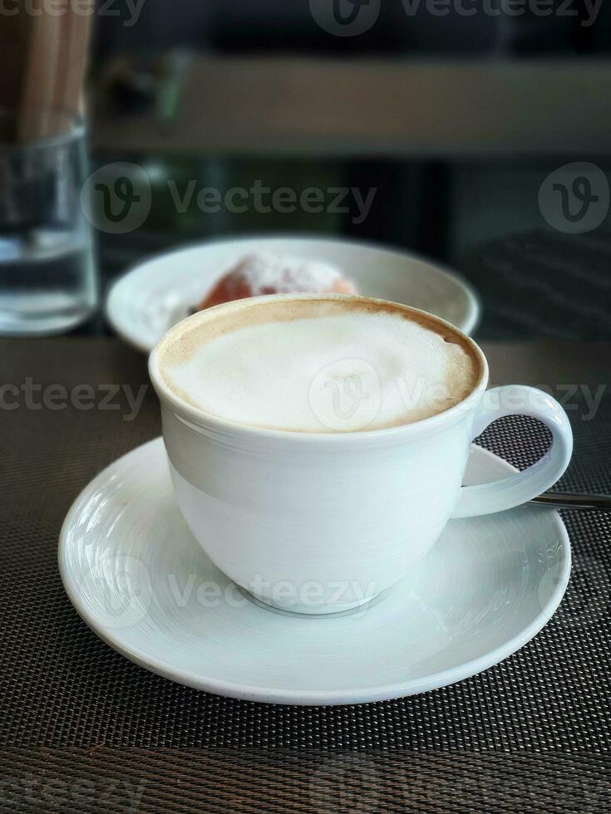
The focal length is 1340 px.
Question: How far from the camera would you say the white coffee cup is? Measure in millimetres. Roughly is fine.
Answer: 366 millimeters.

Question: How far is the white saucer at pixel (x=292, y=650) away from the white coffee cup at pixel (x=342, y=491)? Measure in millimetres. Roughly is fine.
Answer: 48 millimeters.

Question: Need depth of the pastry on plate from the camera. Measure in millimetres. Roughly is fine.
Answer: 627 millimeters.

